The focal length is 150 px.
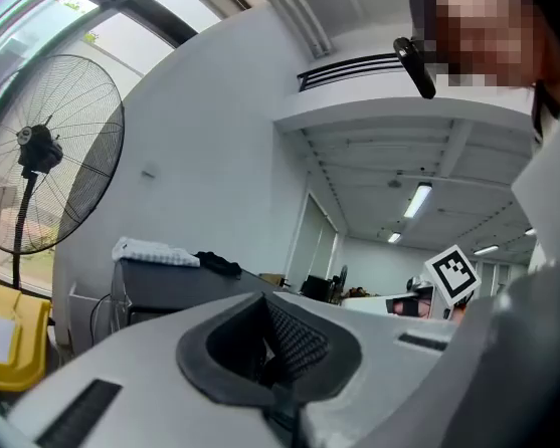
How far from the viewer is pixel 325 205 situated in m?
3.464

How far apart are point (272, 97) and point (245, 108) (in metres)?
0.533

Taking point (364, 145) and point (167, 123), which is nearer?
point (167, 123)

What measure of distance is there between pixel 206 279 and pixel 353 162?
8.184 feet

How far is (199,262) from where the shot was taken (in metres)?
0.534

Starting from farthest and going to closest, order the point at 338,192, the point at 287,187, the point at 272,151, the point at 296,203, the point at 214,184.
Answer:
the point at 338,192 > the point at 296,203 > the point at 287,187 > the point at 272,151 > the point at 214,184

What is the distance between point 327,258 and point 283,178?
12.741 feet

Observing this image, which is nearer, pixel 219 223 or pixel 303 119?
pixel 219 223

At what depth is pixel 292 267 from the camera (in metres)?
2.829

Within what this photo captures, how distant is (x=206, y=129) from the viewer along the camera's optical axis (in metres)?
0.914

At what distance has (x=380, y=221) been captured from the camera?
13.263 ft

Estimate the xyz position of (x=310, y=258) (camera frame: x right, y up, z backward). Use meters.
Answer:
(0.725, -0.828, -3.587)

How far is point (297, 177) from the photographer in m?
2.117

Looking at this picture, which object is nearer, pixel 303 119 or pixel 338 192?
pixel 303 119

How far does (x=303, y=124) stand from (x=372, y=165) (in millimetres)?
1340

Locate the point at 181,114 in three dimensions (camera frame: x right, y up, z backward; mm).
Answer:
(-634, 733, -736)

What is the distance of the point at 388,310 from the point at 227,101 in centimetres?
151.1

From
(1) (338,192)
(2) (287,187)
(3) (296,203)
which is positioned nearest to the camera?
(2) (287,187)

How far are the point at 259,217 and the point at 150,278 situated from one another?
1322 millimetres

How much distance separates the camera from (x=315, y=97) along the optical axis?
128.5 cm

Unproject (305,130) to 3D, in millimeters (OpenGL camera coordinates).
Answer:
(361, 1259, -1842)

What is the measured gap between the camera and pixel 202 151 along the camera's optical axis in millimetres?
931

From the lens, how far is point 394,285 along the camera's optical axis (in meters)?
4.498
